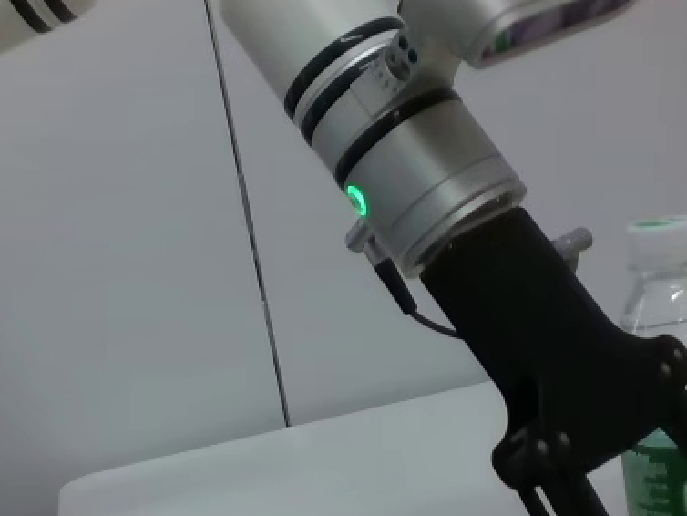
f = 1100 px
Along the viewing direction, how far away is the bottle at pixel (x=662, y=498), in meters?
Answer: 0.491
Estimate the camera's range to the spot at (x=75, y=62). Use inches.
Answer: 33.4
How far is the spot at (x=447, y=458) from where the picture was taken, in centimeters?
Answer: 76.3
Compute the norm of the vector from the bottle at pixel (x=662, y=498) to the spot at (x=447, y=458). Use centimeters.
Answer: 28.3
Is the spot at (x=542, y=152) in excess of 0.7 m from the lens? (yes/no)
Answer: Yes.
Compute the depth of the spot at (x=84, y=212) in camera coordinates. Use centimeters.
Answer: 86.1
